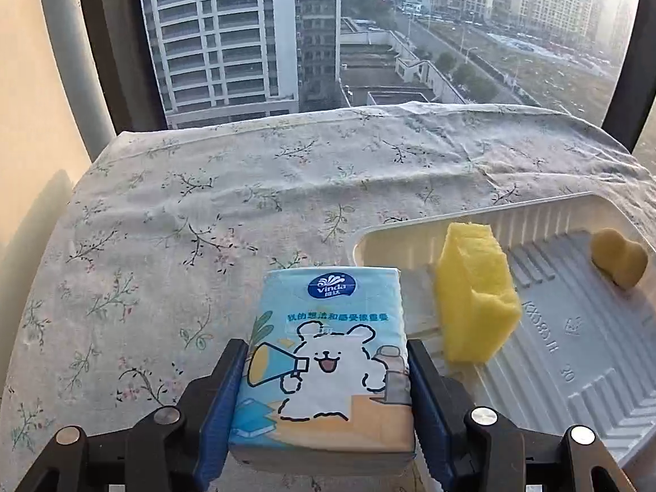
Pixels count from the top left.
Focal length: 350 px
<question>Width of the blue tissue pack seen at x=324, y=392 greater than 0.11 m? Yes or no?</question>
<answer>no</answer>
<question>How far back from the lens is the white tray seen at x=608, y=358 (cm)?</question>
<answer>Approximately 17.8 cm.</answer>
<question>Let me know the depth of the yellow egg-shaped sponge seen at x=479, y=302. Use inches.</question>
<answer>About 5.7 in.</answer>
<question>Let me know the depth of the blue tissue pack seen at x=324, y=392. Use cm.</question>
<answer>It's about 9.3 cm away.</answer>
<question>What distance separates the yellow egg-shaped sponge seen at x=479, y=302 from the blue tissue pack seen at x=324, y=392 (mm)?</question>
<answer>I'd say 88 mm.</answer>
